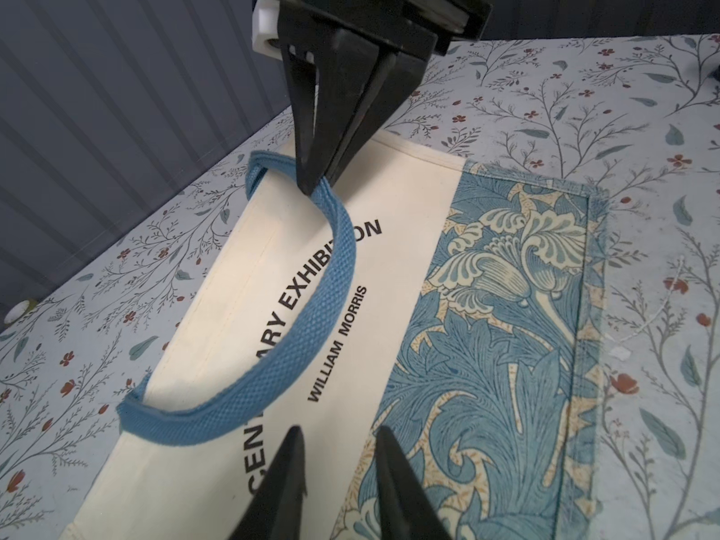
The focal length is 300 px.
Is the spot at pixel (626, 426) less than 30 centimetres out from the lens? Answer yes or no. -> yes
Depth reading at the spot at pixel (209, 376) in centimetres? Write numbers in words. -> seventeen centimetres
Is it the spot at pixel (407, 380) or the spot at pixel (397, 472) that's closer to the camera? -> the spot at pixel (397, 472)
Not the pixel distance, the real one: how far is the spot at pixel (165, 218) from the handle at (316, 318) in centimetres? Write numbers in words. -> forty centimetres
